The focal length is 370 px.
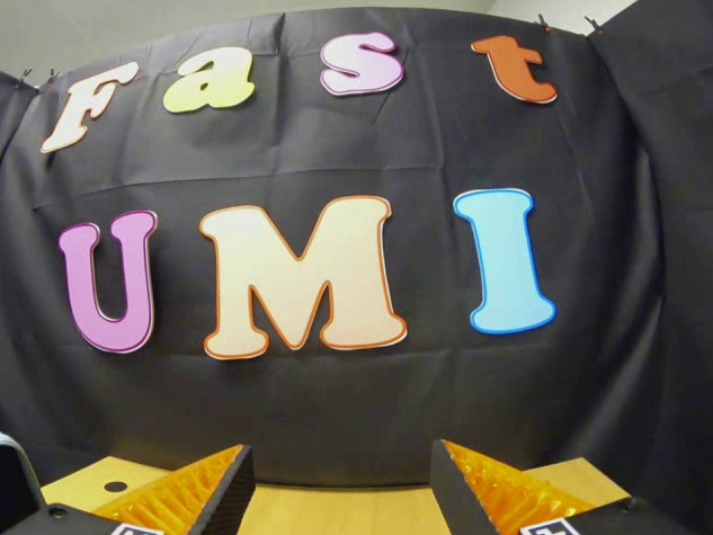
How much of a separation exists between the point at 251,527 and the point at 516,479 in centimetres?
60.4

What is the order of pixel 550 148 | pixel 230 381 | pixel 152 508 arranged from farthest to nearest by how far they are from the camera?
pixel 550 148 → pixel 230 381 → pixel 152 508

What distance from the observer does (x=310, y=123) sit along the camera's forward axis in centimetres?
69.9

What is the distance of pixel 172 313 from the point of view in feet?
1.958

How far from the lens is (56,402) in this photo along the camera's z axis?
57.5 centimetres

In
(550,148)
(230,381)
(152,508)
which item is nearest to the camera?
(152,508)

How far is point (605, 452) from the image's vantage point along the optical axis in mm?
601

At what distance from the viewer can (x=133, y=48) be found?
0.764 metres

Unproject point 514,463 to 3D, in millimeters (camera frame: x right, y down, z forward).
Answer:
(332, 451, 592)

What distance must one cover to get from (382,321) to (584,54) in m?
1.087

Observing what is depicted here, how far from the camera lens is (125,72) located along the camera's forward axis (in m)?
0.736

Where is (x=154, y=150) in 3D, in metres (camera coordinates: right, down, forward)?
(-0.437, -0.300, 0.668)

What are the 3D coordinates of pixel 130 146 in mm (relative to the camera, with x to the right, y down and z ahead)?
(-513, -324, 669)

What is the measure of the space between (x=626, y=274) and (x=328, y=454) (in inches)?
30.43

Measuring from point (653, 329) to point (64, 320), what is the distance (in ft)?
4.452

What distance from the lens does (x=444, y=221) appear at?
0.651 meters

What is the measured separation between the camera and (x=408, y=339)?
0.605m

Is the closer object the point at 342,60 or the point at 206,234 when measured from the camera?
the point at 206,234

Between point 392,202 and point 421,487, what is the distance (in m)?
0.645

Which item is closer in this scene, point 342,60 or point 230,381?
point 230,381

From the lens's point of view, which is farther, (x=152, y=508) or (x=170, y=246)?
(x=170, y=246)

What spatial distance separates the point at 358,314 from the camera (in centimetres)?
60.7

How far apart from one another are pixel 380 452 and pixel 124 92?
114.7cm
